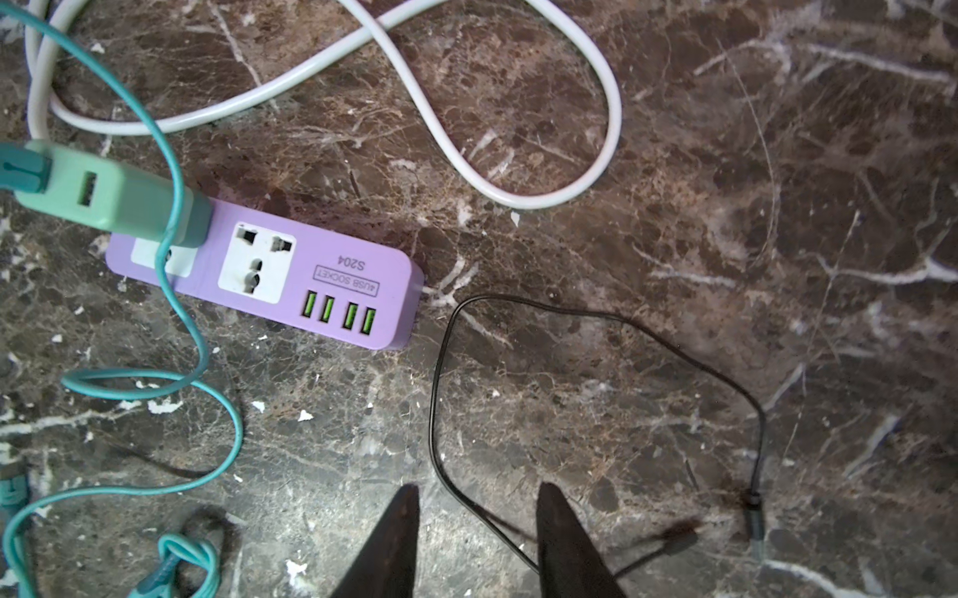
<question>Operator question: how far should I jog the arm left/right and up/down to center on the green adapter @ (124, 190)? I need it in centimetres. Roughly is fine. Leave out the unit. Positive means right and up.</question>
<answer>(-14, 7)</answer>
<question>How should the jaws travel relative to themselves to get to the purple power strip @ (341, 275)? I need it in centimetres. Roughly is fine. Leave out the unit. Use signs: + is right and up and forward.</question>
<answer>(-7, 3, 10)</answer>
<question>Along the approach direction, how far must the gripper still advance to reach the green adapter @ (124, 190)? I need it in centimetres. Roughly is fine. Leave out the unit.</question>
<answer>7</answer>
